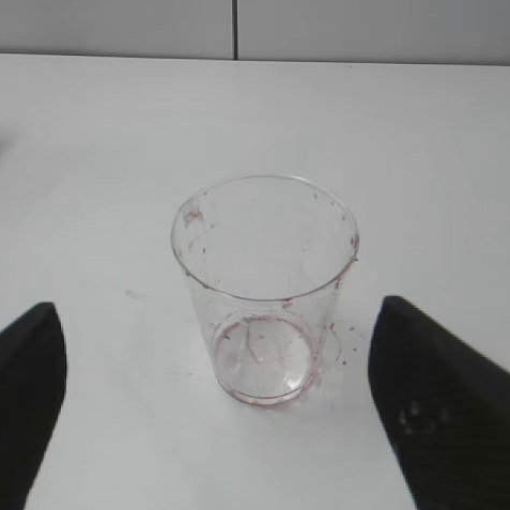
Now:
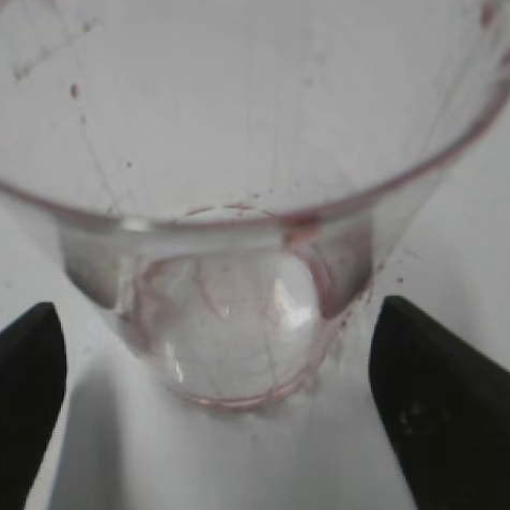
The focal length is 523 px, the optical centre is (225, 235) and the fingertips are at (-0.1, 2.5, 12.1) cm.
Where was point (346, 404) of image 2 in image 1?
[322, 409]
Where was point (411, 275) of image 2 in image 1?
[360, 346]
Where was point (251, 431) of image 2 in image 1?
[273, 418]
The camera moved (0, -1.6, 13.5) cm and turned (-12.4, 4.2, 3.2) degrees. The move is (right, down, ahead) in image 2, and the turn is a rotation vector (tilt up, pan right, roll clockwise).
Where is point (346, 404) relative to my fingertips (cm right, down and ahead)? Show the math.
Same point in image 1: (322, 409)
Lens distortion: small
With the camera's turn undone = (322, 409) rotated by (12.4, -4.2, -3.2) degrees = (285, 285)
Disparity in y = 285 - 404 = -119 px
Pixels from centre = 285 - 235 = 50 px
Depth = (focal length × move down - pixels from centre × move ahead) / disparity = (523 × (-1.6) - 50 × 13.5) / (-119) = (-836.8 - 675) / (-119) = -1511.8 / (-119) = 12.7 cm
Right of the camera = (x - centre x) × depth / focal length = (346 - 225) × 12.7 / 523 = 2.9 cm
Down from the camera = (y - centre y) × depth / focal length = (404 - 235) × 12.7 / 523 = 4.1 cm
Offset = (right, down, depth) - fingertips = (2.9, 4.1, 12.7) - (-0.1, 2.5, 12.1) = (3.0, 1.6, 0.6) cm
Between the fingers? maybe
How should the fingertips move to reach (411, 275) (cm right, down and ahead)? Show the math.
Same point in image 1: (360, 346)
Lens distortion: small
With the camera's turn undone = (360, 346) rotated by (12.4, -4.2, -3.2) degrees = (320, 224)
Disparity in x = 320 - 411 = -91 px
Pixels from centre = 320 - 225 = 95 px
Depth = (focal length × move right - pixels from centre × move ahead) / disparity = (523 × 0 - 95 × 13.5) / (-91) = (0 - 1282.5) / (-91) = -1282.5 / (-91) = 14.1 cm
Right of the camera = (x - centre x) × depth / focal length = (411 - 225) × 14.1 / 523 = 5.0 cm
Down from the camera = (y - centre y) × depth / focal length = (275 - 235) × 14.1 / 523 = 1.1 cm
Offset = (right, down, depth) - fingertips = (5.0, 1.1, 14.1) - (-0.1, 2.5, 12.1) = (5.1, -1.4, 2.0) cm
Between the fingers? no
